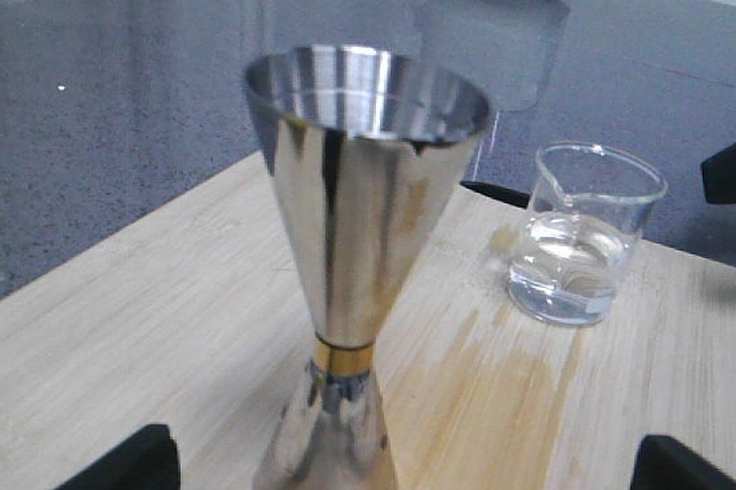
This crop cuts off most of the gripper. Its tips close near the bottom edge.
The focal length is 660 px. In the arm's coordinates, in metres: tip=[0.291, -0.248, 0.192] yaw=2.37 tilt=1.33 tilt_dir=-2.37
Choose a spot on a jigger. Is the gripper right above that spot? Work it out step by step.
Jigger: pixel (380, 166)
Spot straight below the gripper: below the image
Offset right in the image ≈ -0.010 m
Offset up in the image ≈ 0.025 m
Image right, in the arm's axes = (cos(yaw), sin(yaw)) = (cos(2.37), sin(2.37)) = (-0.717, 0.697)
Image up, in the arm's axes = (-sin(yaw), cos(yaw)) = (-0.697, -0.717)
Move = offset right × image right + offset up × image up = -0.010 × (-0.717, 0.697) + 0.025 × (-0.697, -0.717) = (-0.010, -0.025) m
New position = tip + move = (0.291, -0.248) + (-0.010, -0.025) = (0.281, -0.273) m
Length of the move = √((-0.010)² + (-0.025)²) = 0.027 m
Lined up (within 0.02 m)? 0.027 ≥ 0.02, so no
